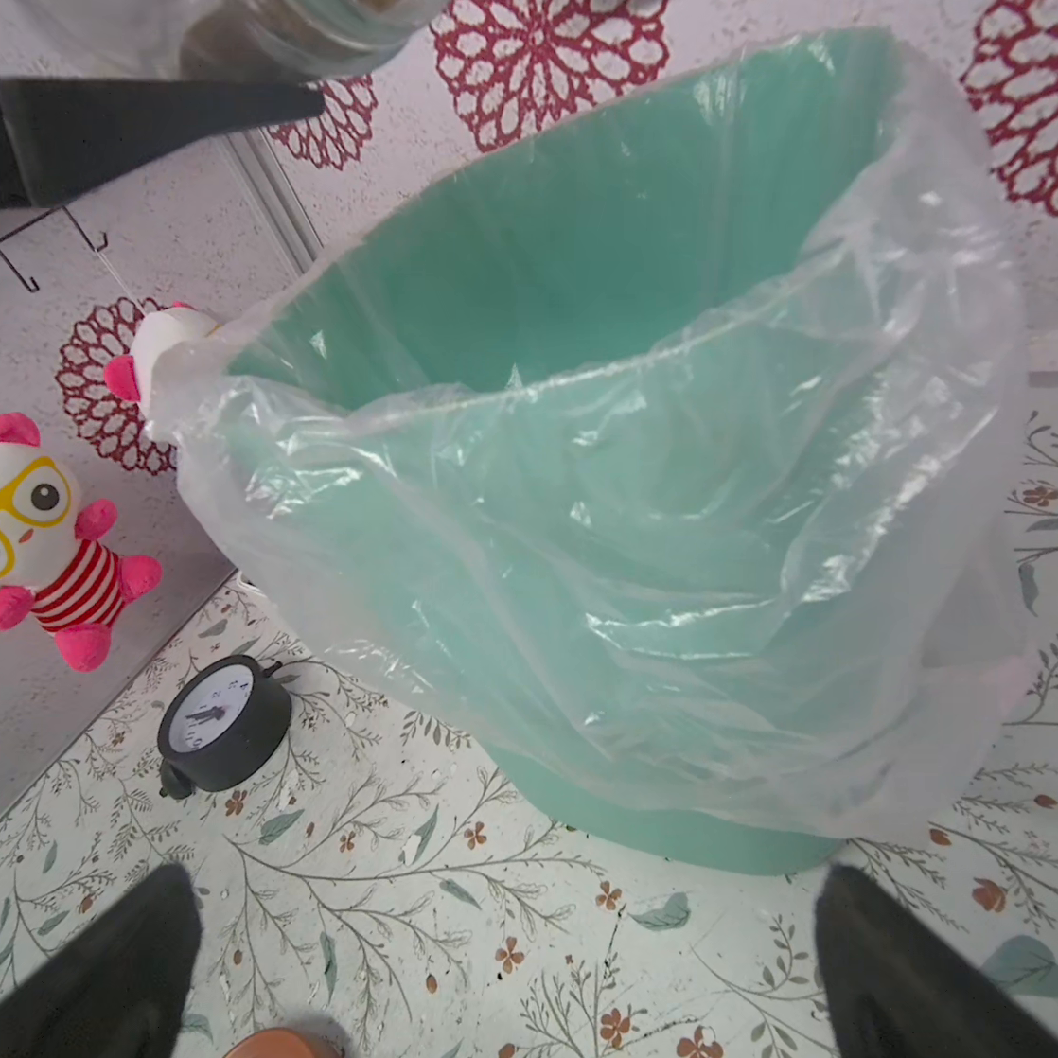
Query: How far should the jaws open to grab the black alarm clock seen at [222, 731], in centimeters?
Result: 9.7 centimeters
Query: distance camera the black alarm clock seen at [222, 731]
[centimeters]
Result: 44.5 centimeters
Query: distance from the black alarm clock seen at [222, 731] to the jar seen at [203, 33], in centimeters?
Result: 40.0 centimeters
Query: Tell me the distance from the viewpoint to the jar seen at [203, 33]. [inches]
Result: 5.8 inches
